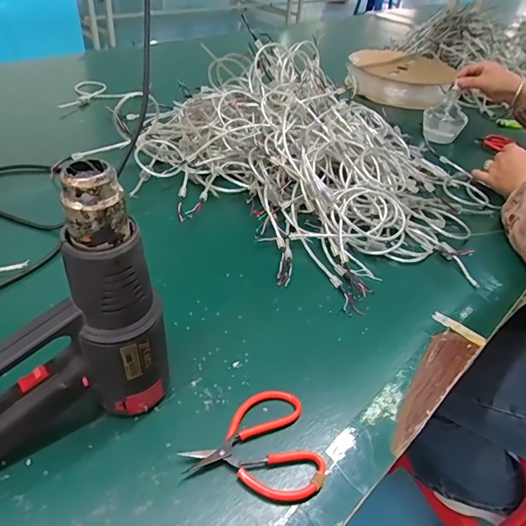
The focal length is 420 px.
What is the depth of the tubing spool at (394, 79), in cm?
115.9
